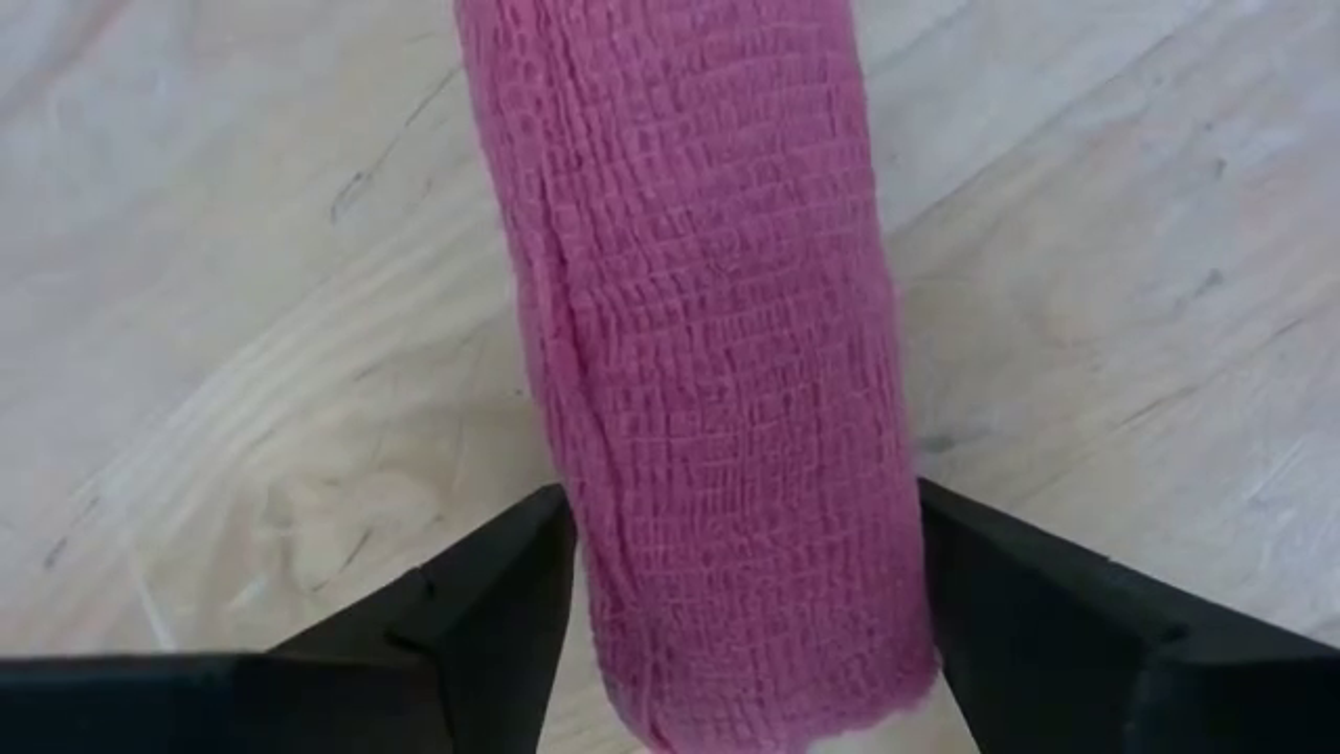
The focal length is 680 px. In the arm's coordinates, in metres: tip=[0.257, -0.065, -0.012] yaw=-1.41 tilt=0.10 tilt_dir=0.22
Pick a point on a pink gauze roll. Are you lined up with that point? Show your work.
Pink gauze roll: pixel (702, 359)
Going straight down, the gripper lands at: (738, 502)
Offset right in the image ≈ -0.007 m
Offset up in the image ≈ 0.028 m
Image right, in the arm's axes = (cos(yaw), sin(yaw)) = (cos(-1.41), sin(-1.41)) = (0.160, -0.987)
Image up, in the arm's axes = (-sin(yaw), cos(yaw)) = (0.987, 0.160)
Move = offset right × image right + offset up × image up = -0.007 × (0.160, -0.987) + 0.028 × (0.987, 0.160) = (0.027, 0.011) m
Goal = tip + move = (0.257, -0.065) + (0.027, 0.011) = (0.284, -0.054) m
Distance to move = √(0.027² + 0.011²) = 0.029 m
Lined up (within 0.02 m)? 0.029 ≥ 0.02, so no
